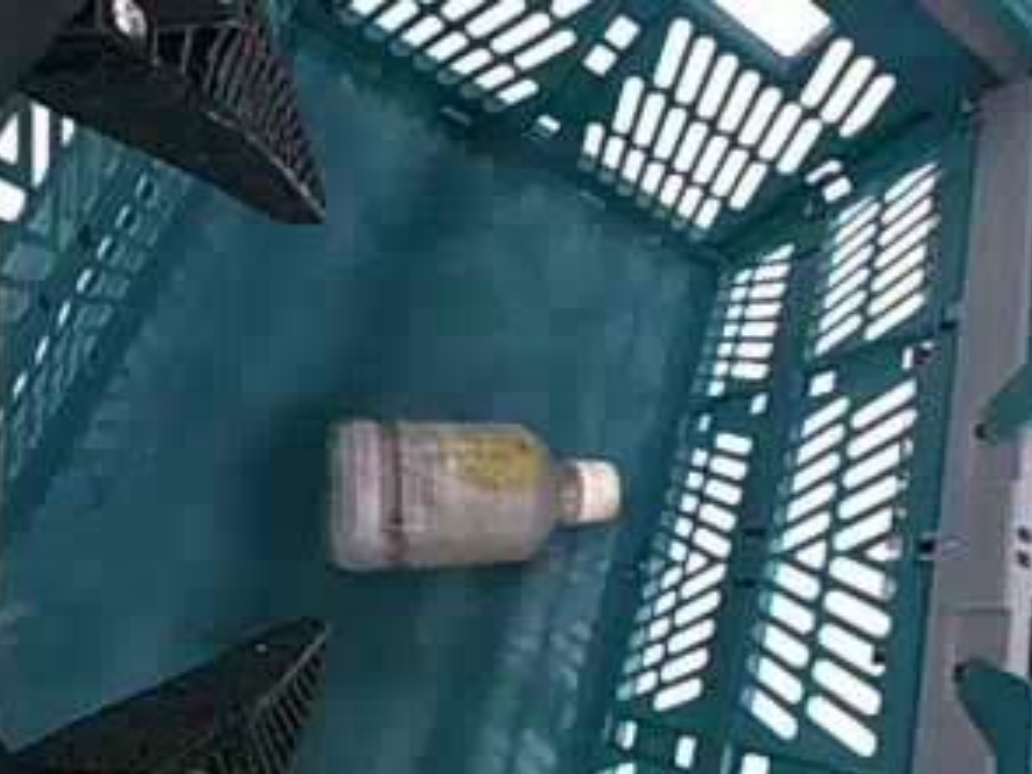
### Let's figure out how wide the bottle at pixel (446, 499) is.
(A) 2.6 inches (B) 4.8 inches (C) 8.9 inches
A

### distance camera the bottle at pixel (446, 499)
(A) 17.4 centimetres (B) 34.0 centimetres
B

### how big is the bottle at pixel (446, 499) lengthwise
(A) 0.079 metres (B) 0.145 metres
B

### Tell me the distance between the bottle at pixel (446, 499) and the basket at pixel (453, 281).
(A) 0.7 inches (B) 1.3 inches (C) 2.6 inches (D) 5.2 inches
D

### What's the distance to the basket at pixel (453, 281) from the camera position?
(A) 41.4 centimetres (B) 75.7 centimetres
A

